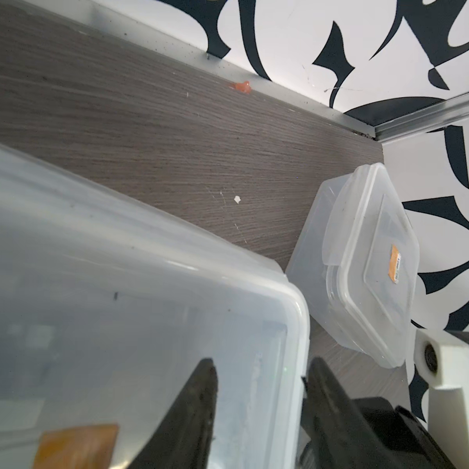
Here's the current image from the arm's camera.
Q: What is the lateral distance, with direction, from the gripper tips to the orange sticker near (394, 262), in inches?
A: 6.4 in right
Q: Is the gripper to the left of the lid near (371, 246) in the image? Reply YES or NO.
A: YES
Q: what's the forward distance to the lid near (371, 246) from the fingertips along the approach axis
(Unit: inches)
A: ~6.8 in
Q: What distance along the pointing axis separates the jaws from the orange sticker near (394, 262), in inches?
A: ~7.7 in
